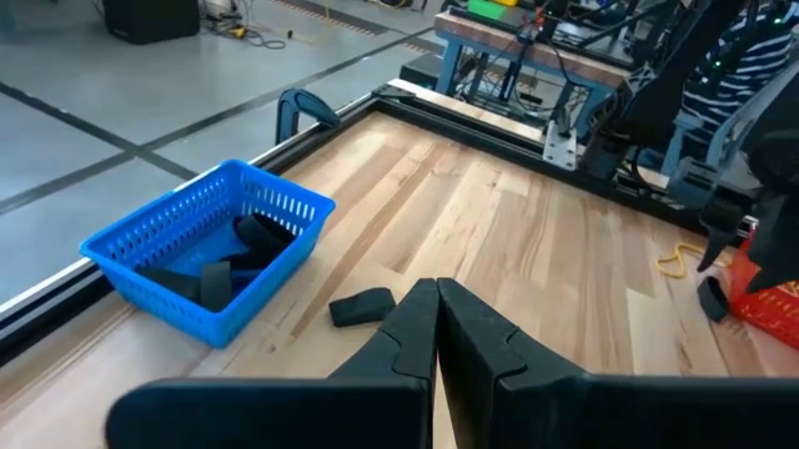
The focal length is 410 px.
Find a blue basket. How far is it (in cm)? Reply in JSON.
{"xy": [176, 236], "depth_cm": 32.8}
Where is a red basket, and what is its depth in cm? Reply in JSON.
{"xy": [767, 307], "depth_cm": 42.3}
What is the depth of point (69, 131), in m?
1.92
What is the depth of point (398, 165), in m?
0.55
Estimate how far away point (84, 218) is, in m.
1.51
